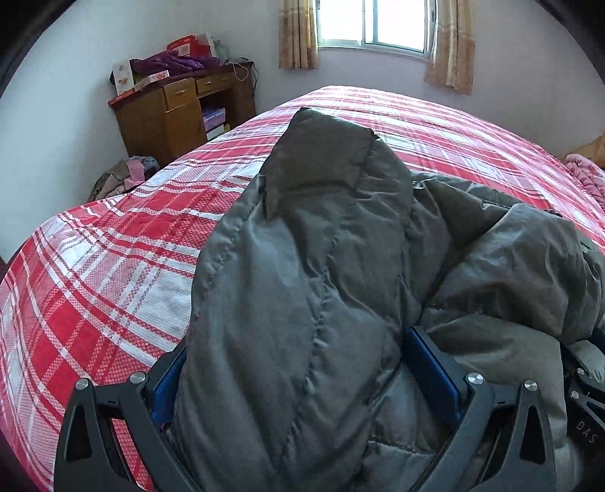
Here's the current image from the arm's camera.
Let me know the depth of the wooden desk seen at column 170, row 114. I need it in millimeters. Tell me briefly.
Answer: Close to 967 mm.
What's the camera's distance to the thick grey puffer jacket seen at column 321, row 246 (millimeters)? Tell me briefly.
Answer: 94 mm.
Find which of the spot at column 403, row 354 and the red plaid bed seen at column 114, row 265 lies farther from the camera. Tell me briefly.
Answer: That would be the red plaid bed seen at column 114, row 265.
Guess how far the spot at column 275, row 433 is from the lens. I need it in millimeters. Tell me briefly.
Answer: It's roughly 60 mm from the lens.
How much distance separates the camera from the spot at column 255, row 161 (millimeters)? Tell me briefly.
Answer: I'd estimate 254 mm.
